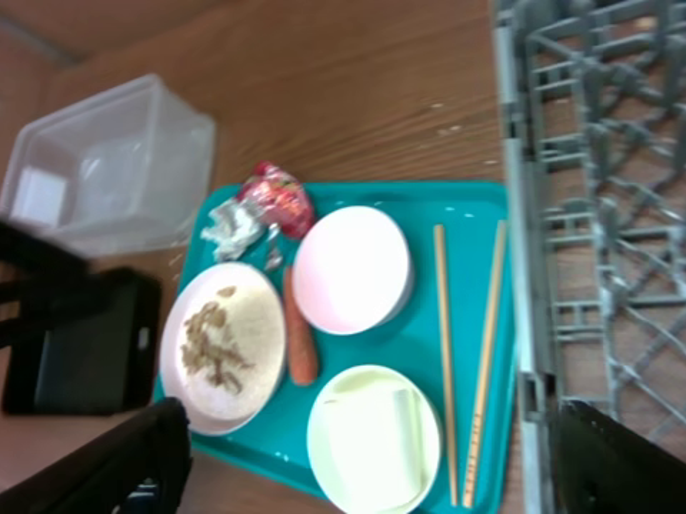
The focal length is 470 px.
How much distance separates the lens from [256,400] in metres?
0.494

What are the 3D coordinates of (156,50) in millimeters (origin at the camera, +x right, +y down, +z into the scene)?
(-312, -347, 792)

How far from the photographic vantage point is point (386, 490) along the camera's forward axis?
357 mm

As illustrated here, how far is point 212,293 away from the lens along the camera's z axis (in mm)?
562

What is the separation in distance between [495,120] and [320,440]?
338mm

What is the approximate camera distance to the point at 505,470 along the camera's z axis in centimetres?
35.4

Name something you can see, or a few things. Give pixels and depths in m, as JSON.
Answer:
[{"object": "rack", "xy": [673, 214], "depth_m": 0.329}]

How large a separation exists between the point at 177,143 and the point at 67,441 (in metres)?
0.436

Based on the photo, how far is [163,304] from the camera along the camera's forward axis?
62.1cm

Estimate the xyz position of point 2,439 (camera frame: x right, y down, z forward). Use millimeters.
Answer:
(-522, 280, 739)

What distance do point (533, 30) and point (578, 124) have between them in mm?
100

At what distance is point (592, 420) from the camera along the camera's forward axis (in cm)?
7.8

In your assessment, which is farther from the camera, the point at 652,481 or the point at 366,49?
the point at 366,49

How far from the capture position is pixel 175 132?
0.585m

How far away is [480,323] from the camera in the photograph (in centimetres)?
39.6

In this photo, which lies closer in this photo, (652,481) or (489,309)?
(652,481)

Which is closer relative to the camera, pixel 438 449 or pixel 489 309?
pixel 438 449

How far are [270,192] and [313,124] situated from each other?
105 millimetres
